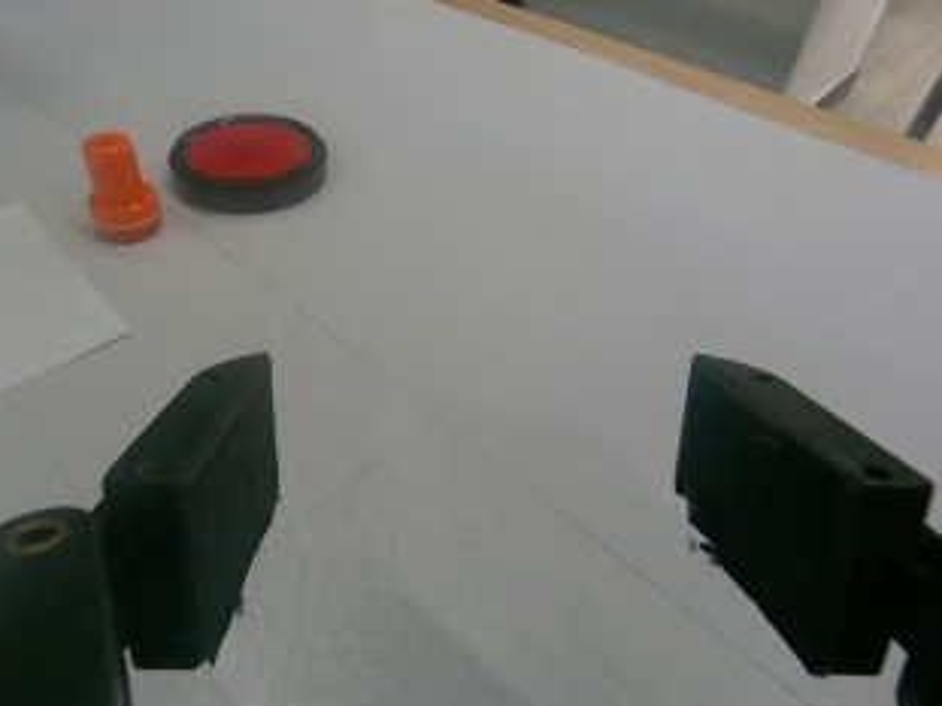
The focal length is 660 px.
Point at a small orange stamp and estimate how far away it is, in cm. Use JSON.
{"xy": [119, 186], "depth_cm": 24.7}
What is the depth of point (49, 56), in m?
0.388
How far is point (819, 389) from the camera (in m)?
0.219
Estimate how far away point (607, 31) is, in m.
1.612
